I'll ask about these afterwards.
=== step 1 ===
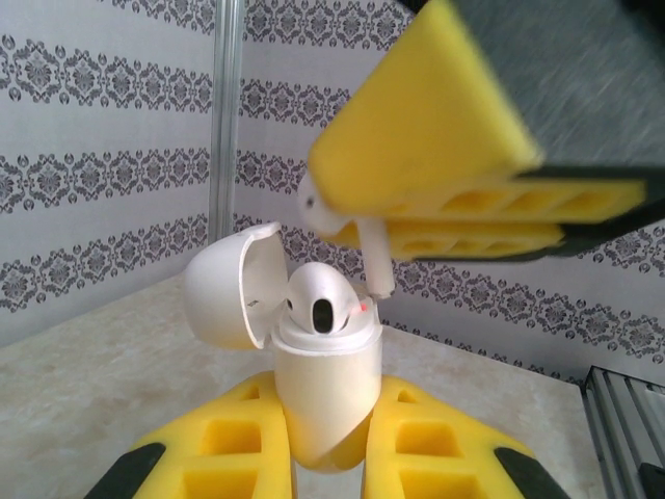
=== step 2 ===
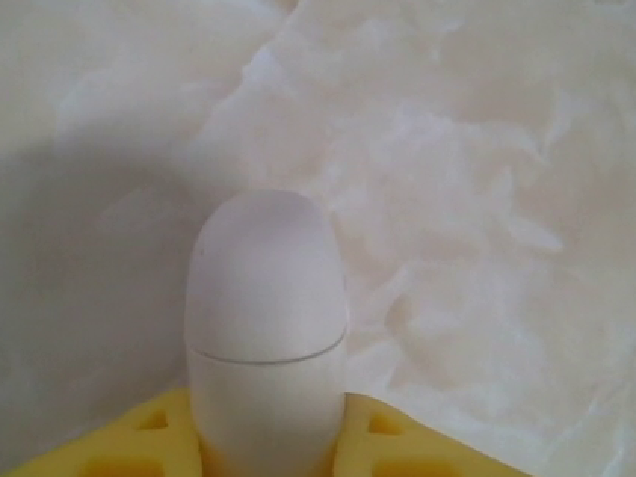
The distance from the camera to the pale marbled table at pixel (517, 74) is 16.7 cm.
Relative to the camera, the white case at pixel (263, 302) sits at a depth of 7.0 cm.
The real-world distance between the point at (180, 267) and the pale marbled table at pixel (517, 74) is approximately 11.0 cm.
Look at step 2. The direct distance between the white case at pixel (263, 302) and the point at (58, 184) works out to 5.8 cm.
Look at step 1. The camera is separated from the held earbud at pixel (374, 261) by 9.3 cm.
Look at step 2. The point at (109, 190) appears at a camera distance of 11.1 cm.
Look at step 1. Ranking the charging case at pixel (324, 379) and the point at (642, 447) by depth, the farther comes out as the point at (642, 447).
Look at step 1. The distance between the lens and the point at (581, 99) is 6.7 cm.
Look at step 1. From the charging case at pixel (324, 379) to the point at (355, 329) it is 1.2 cm.
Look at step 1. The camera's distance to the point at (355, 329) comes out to 8.4 cm.
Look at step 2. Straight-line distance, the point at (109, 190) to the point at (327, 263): 5.5 cm.
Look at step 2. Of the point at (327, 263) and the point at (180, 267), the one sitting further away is the point at (180, 267).
